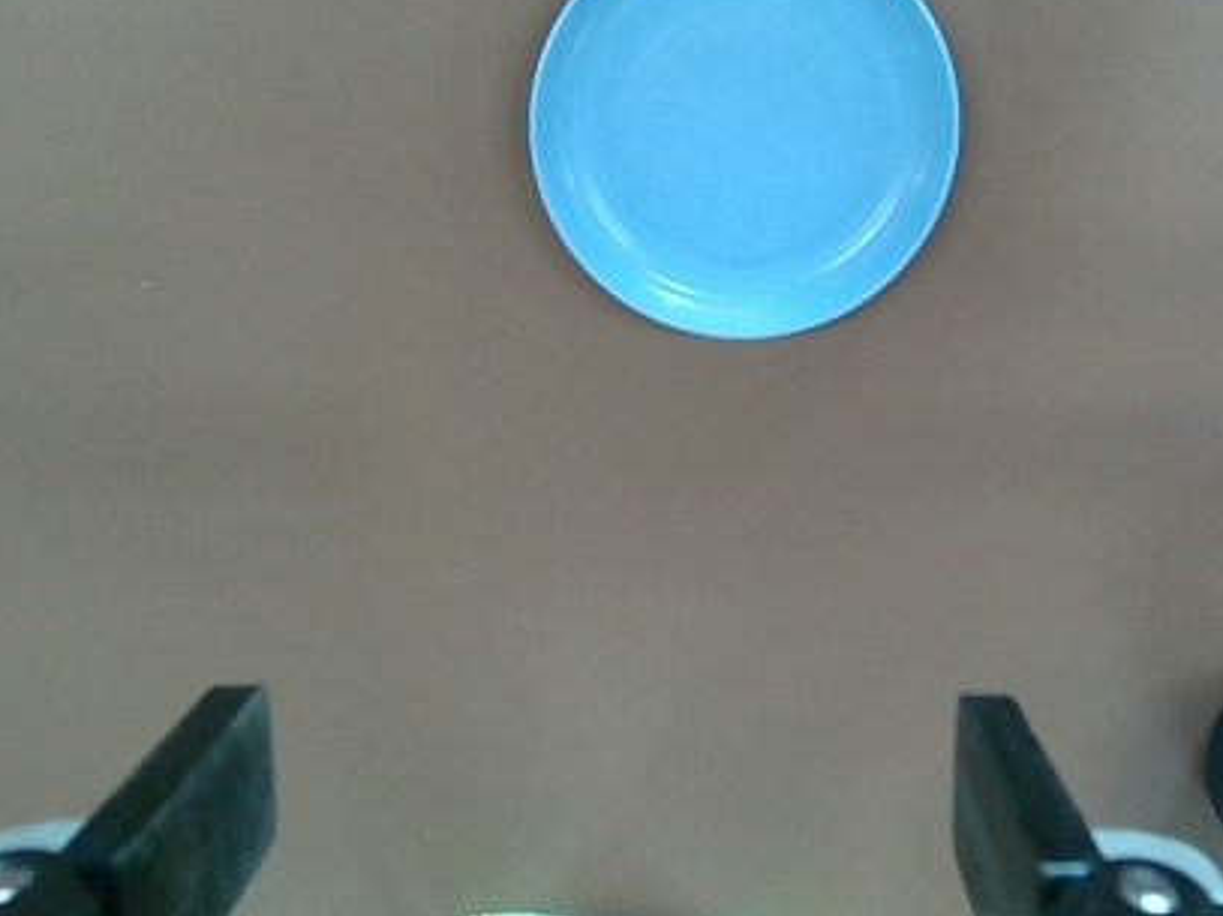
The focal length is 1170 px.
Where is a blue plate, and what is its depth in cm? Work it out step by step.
Position in the image: (743, 121)
Edge pixels: (530, 124), (957, 124)
Size in the image = 957 - 530 = 427 px
Actual size: about 20.0 cm
Depth = focal length * actual size / size in the image = 1170 * 20.0 / 427 = 54.8 cm
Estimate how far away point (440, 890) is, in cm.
68.3
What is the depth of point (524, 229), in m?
0.575
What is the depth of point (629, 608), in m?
0.630
